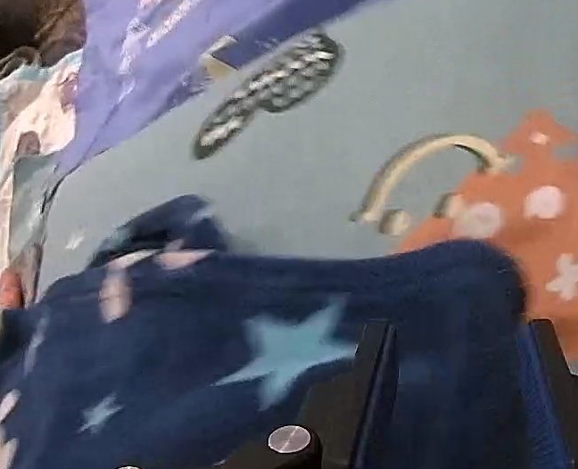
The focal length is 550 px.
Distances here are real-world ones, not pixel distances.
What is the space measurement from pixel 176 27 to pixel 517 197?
0.780m

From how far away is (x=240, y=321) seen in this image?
0.208 meters

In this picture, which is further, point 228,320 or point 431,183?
point 431,183

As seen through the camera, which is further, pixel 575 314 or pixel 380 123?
pixel 380 123

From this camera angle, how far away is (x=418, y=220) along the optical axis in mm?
245

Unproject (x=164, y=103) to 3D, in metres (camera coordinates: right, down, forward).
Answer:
(-0.185, -0.179, 0.761)

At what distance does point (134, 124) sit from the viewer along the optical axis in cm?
84.0

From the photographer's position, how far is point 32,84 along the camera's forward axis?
4.062 ft

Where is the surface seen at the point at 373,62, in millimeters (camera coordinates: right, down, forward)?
(56, -120, 369)

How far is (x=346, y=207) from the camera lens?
287mm

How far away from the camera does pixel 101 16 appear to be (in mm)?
1144

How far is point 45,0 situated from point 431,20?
49.57 inches

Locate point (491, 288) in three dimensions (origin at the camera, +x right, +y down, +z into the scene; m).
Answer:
(0.067, 0.019, 0.175)

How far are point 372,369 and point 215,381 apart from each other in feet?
0.369

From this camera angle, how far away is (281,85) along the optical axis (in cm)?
43.0

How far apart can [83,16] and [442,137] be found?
3.977ft

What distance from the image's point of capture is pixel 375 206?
0.896 ft

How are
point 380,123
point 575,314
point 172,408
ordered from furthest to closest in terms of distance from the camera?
point 380,123 > point 172,408 > point 575,314

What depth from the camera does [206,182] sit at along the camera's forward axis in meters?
0.411

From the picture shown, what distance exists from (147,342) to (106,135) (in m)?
0.753

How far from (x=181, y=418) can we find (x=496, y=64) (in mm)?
250

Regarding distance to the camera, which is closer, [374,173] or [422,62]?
[374,173]

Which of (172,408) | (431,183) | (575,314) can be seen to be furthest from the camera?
(431,183)
